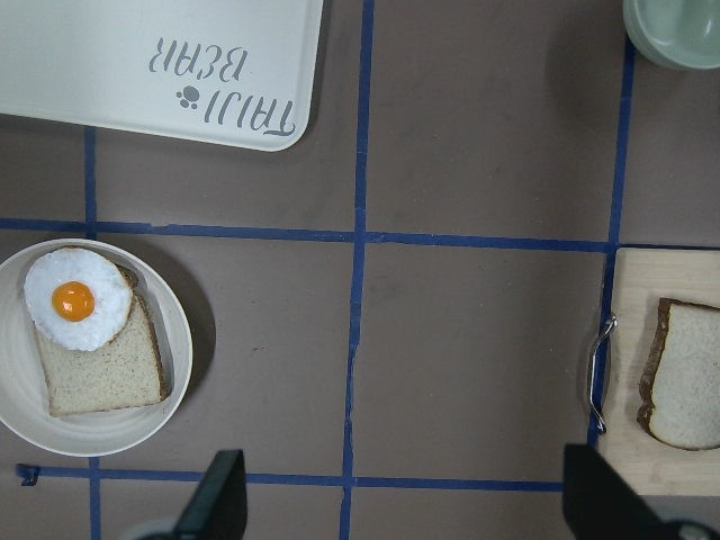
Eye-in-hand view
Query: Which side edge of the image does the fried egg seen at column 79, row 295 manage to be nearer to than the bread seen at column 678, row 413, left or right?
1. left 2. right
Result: 1
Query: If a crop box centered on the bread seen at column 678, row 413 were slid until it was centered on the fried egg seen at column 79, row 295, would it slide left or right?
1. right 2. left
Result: 2
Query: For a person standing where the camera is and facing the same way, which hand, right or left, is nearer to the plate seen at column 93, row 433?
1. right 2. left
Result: 2
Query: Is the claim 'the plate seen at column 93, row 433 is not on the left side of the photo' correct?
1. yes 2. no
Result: 2
